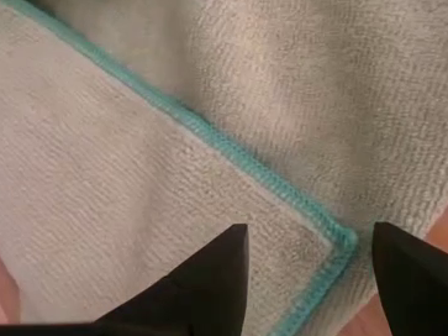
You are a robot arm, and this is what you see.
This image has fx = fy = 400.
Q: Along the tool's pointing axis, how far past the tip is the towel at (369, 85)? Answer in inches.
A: 1 inch
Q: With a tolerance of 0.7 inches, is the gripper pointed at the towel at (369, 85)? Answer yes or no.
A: No
